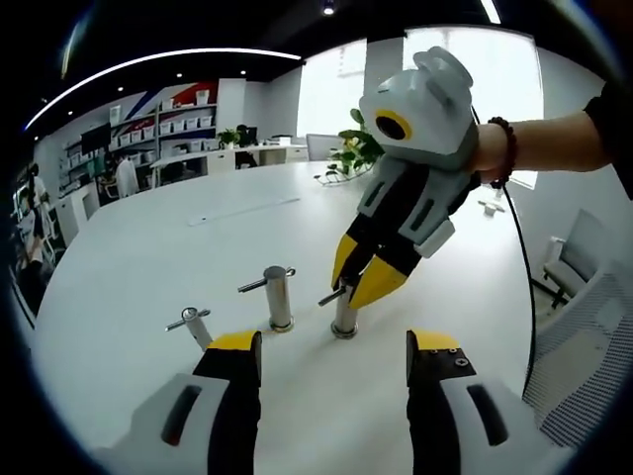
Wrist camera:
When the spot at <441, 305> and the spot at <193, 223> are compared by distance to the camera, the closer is the spot at <441, 305>.
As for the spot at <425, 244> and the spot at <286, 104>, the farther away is the spot at <286, 104>.
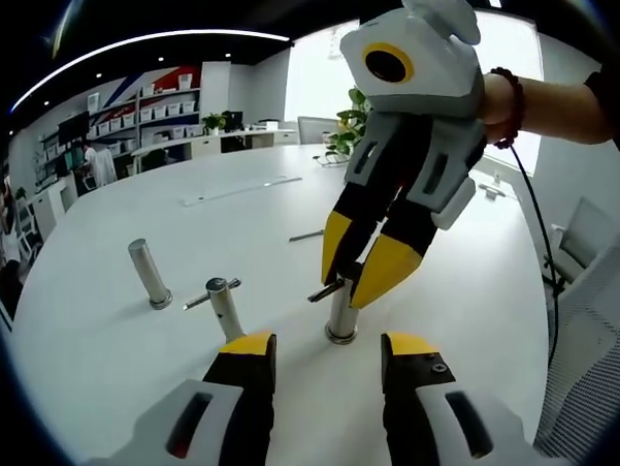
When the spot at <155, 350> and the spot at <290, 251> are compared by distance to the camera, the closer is the spot at <155, 350>.
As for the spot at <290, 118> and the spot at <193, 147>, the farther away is the spot at <290, 118>.
